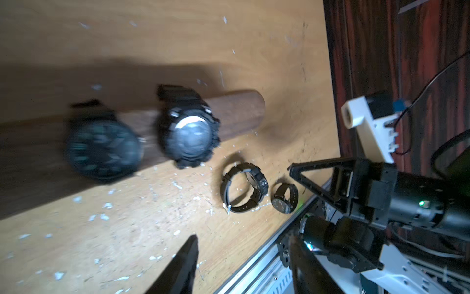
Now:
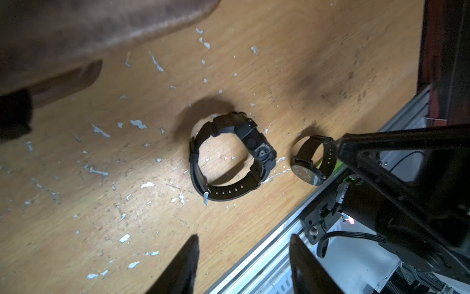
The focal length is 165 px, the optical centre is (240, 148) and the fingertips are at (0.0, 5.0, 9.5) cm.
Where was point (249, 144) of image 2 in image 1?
[257, 177]
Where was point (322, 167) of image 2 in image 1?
[290, 202]
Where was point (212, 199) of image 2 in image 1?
[232, 210]
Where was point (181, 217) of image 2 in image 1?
[208, 224]
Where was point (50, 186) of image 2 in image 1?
[155, 189]
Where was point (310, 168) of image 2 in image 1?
[283, 200]
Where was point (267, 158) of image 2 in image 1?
[265, 186]
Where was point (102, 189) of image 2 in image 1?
[176, 196]
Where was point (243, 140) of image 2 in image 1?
[254, 176]
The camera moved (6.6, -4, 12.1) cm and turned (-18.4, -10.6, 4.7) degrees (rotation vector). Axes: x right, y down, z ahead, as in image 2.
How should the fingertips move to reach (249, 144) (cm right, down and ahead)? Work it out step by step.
Match in image 1: (257, 177)
Lens distortion: small
Corrected for the turn = (257, 177) rotated by (18.4, 10.6, -4.7) degrees = (289, 121)
Disparity in x = 289 - 249 = 40 px
Pixels from centre = 289 - 240 = 49 px
Depth = (focal length · move right - pixels from centre · move ahead) / disparity = (165 · 6.6 - 49 · 12.1) / 40 = (1089 - 592.9) / 40 = 496.1 / 40 = 12.4 cm
Right of the camera = (x - centre x) · depth / focal length = (249 - 240) · 12.4 / 165 = 0.7 cm
Down from the camera = (y - centre y) · depth / focal length = (144 - 148) · 12.4 / 165 = -0.3 cm
Offset = (right, down, depth) - fingertips = (0.7, -0.3, 12.4) - (0.0, 5.0, 9.5) = (0.7, -5.3, 2.9) cm
Between the fingers? no
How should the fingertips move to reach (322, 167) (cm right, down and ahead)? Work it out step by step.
Match in image 1: (290, 202)
Lens distortion: small, but non-square pixels can throw off triangulation
Depth ≈ 24.4 cm
Right of the camera ≈ 12.0 cm
Down from the camera ≈ 2.5 cm
Offset = (right, down, depth) - fingertips = (12.0, 2.5, 24.4) - (0.0, 5.0, 9.5) = (12.0, -2.5, 14.9) cm
Between the fingers? no
